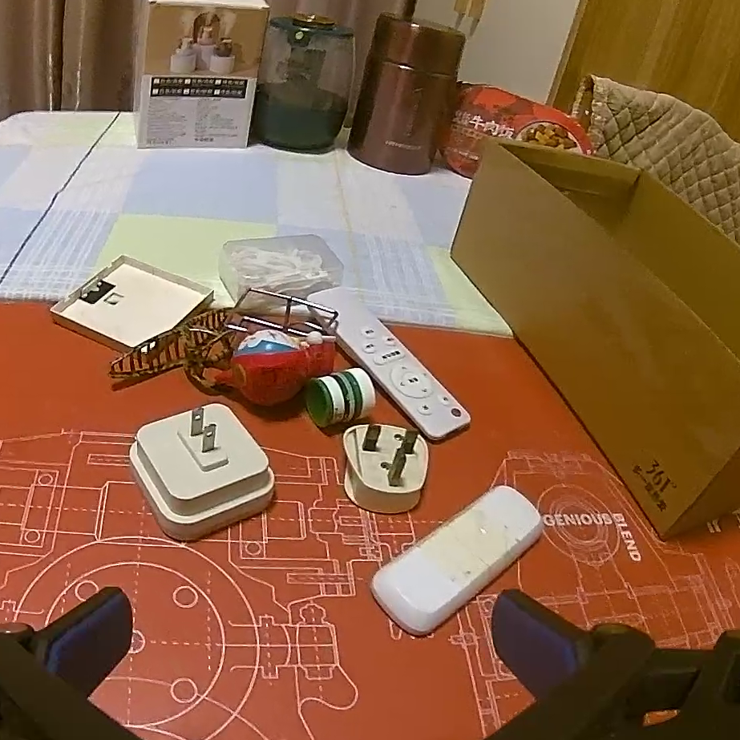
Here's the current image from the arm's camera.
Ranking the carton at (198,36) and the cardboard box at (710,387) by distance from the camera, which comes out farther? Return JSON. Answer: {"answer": "carton"}
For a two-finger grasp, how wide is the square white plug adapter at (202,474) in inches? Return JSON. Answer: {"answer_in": 2.5}
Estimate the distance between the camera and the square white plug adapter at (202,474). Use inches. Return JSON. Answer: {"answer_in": 11.4}
